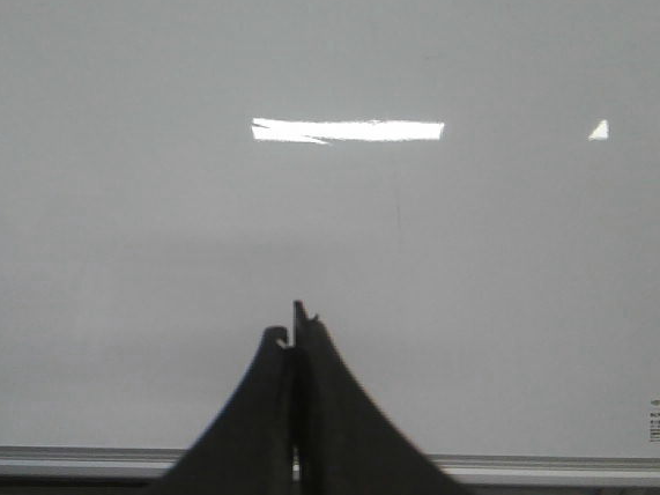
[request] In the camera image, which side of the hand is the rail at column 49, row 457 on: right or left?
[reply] Left
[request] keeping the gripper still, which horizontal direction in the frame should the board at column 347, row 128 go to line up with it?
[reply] Left
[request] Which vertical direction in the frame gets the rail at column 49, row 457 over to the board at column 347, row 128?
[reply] Up
